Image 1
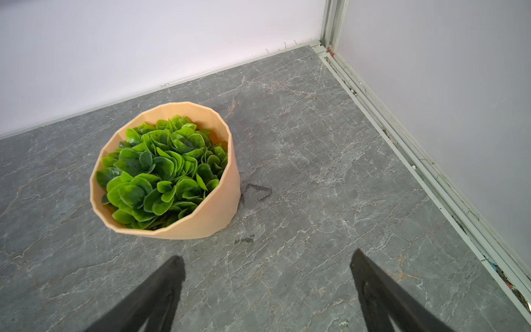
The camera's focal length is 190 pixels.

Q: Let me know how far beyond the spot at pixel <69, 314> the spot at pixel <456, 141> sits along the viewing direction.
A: 0.050 metres.
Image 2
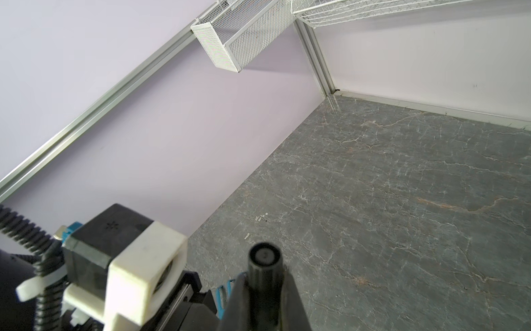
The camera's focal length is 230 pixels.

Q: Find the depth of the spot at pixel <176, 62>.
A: 0.545 metres.
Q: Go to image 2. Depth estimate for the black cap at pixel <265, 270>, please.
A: 0.078 metres.
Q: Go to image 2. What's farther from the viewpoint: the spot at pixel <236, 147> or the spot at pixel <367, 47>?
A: The spot at pixel <236, 147>.
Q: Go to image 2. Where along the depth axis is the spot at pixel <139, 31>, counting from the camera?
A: 0.488 metres.
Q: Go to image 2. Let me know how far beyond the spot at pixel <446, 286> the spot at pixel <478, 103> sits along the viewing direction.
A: 0.134 metres.
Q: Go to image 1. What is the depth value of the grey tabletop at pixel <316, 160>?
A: 0.304 metres.
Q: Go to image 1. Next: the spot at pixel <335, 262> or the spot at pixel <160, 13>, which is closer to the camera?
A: The spot at pixel <335, 262>.
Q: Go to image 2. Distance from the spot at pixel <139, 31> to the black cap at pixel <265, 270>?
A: 0.586 metres.
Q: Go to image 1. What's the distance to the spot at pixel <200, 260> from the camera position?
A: 0.247 metres.
